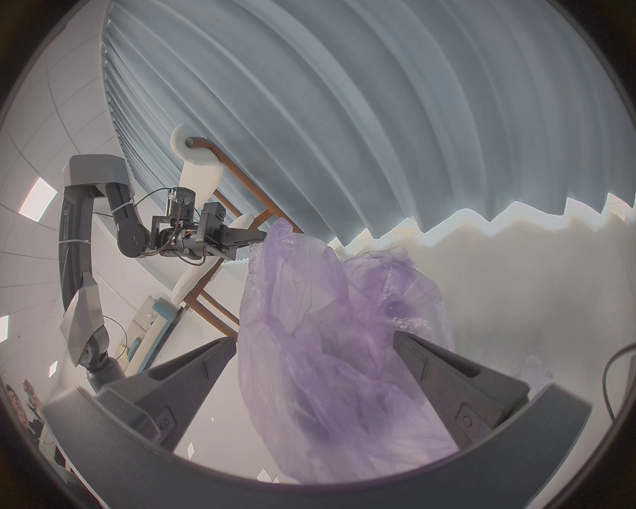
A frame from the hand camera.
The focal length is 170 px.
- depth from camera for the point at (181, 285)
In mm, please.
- Roughly 363 millimetres from the viewpoint.
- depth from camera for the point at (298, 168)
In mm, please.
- Roughly 565 millimetres from the viewpoint.
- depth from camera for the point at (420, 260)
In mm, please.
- Roughly 472 millimetres from the viewpoint.
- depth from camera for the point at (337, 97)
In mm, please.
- Roughly 369 millimetres from the viewpoint.
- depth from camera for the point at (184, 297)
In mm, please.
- Roughly 362 millimetres from the viewpoint.
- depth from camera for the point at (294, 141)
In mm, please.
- Roughly 519 millimetres from the viewpoint.
